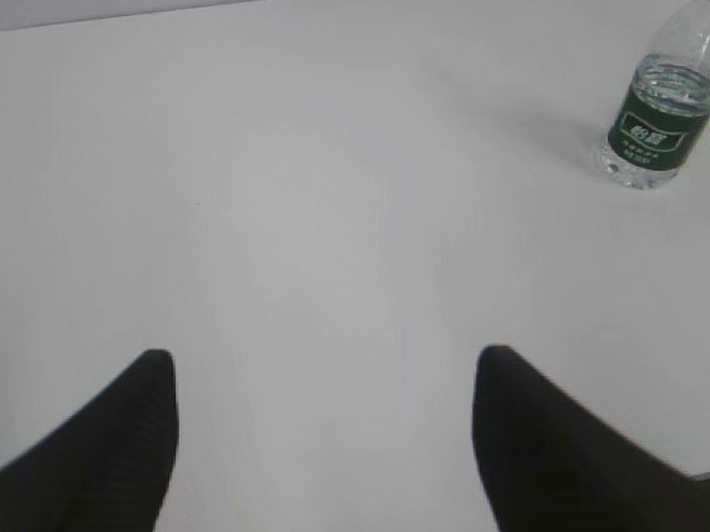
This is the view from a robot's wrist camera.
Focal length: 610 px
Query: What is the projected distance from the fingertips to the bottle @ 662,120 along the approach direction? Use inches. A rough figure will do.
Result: 13in.
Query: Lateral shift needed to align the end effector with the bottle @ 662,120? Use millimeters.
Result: 239mm to the right.
